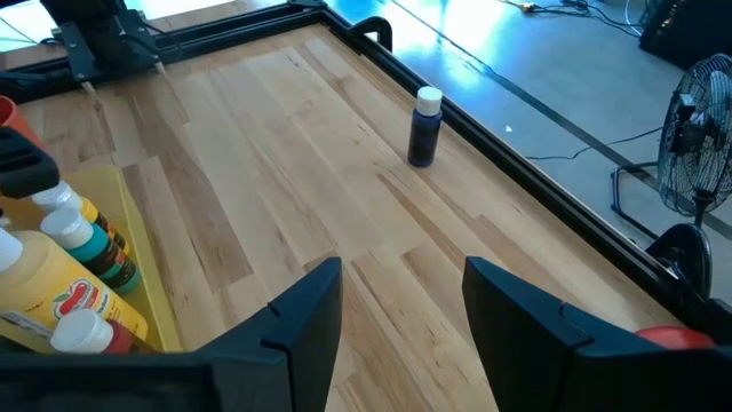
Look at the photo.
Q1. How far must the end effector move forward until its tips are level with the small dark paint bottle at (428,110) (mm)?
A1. 322 millimetres

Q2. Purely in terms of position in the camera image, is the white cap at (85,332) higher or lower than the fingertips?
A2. lower

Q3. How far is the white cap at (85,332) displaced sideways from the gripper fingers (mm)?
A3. 196 millimetres left

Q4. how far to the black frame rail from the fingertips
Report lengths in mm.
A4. 352 millimetres

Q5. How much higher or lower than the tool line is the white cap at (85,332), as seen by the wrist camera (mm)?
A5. 102 millimetres down

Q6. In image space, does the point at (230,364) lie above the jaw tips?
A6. no

